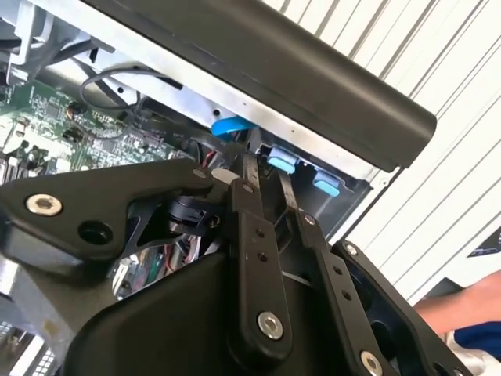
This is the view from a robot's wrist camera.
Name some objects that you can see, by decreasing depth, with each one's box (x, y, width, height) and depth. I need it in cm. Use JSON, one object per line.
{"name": "green circuit board", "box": [0, 81, 171, 92], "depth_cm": 30.9}
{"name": "black cable", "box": [132, 91, 16, 34], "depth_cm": 29.7}
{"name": "black cable", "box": [79, 68, 86, 42], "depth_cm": 21.3}
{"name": "black cable", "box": [49, 39, 47, 26], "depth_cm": 19.1}
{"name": "blue plastic tab", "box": [313, 172, 28, 25], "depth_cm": 18.1}
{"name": "blue plastic tab", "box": [211, 117, 45, 19], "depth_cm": 17.6}
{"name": "blue plastic tab", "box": [267, 146, 30, 28], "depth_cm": 17.5}

